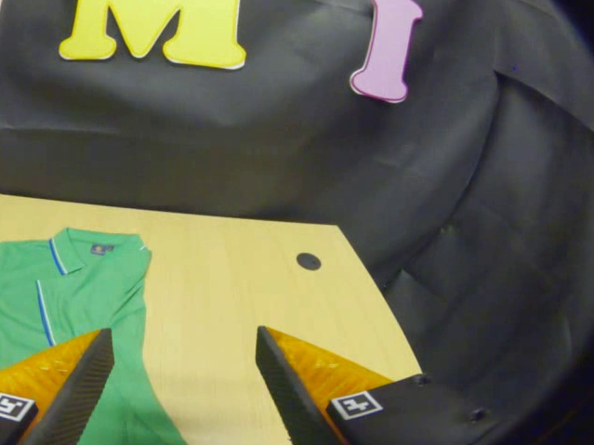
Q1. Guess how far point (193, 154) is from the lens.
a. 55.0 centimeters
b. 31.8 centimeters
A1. a

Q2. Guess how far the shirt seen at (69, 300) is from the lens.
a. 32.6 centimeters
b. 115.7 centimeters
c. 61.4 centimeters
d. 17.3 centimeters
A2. a

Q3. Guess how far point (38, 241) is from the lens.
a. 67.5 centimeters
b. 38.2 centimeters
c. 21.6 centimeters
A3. b

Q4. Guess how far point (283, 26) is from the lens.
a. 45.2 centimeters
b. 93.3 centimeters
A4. a

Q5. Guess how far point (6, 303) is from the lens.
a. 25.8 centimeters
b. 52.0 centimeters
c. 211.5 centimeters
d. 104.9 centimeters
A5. a

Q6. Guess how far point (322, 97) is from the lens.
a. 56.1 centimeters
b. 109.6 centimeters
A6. a

